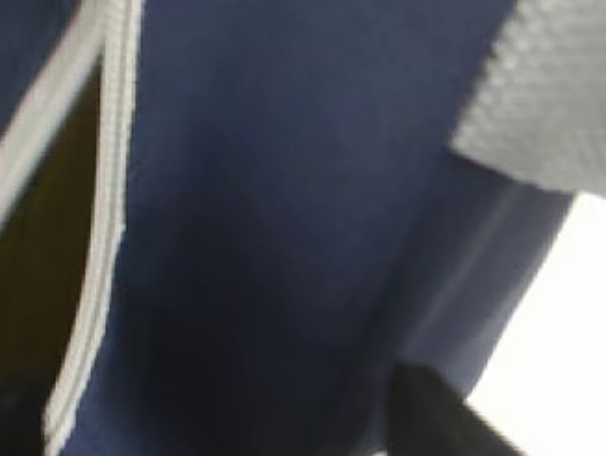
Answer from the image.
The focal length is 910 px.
> If you measured straight from the spot at pixel <397, 442> to the spot at pixel <562, 414> with a ruler, what would you get?
20.5 centimeters
> Quick one: depth of the spot at pixel <462, 429>?
10.0 centimeters
> What's the depth to the spot at pixel <397, 442>?
11.2 centimeters
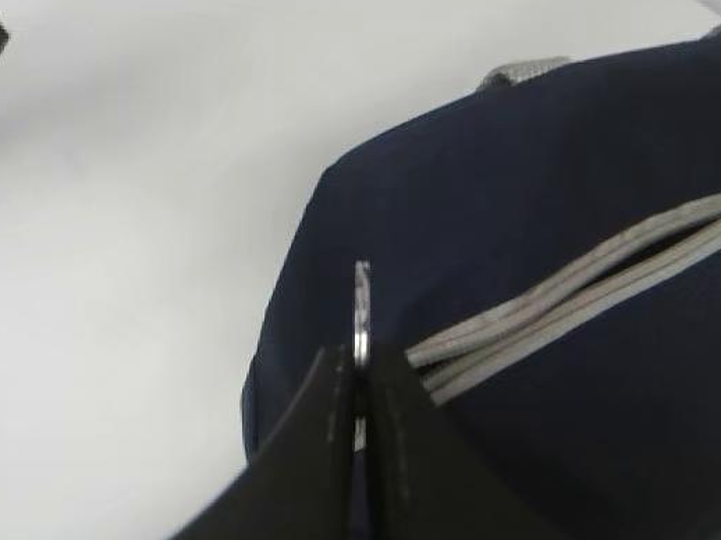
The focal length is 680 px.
> If you measured straight from the spot at pixel <148, 425> to the spot at pixel <192, 461> with a ruler, what would you get?
3.5 centimeters
> Quick one: depth of the spot at pixel <96, 290>?
44.3 centimeters
> What's the depth to the spot at pixel <212, 416>?
39.8 centimeters
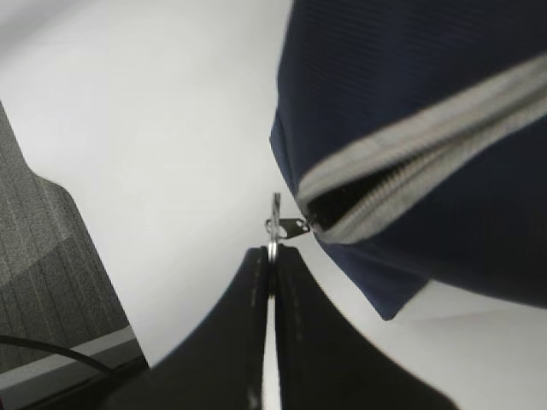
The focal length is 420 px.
> If you measured straight from the spot at pixel <456, 366> to the spot at pixel <184, 327> with a ruler, what would you get?
15.9 centimeters
> Quick one: depth of the spot at pixel <184, 327>?
26.7 centimeters
> What's the depth to the spot at pixel <227, 172>?
28.6 centimeters
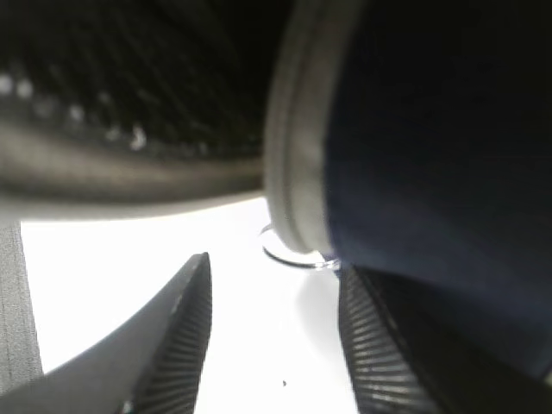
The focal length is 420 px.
> If you measured straight from the spot at pixel <169, 370> to the spot at pixel <15, 301> with a ruler, what would you get?
20.7 centimeters
> Quick one: depth of the spot at pixel <15, 301>?
23.9 centimeters
> What's the depth to the spot at pixel <164, 328>?
8.0 centimeters
